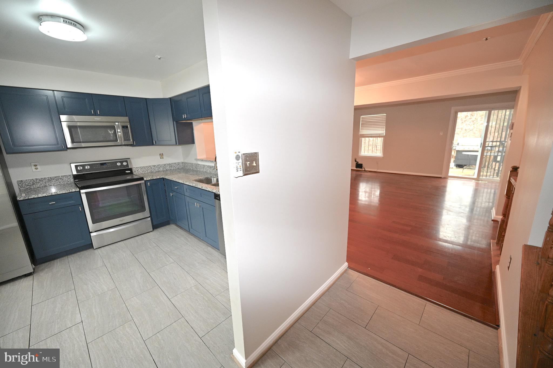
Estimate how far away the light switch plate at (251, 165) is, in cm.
125.6
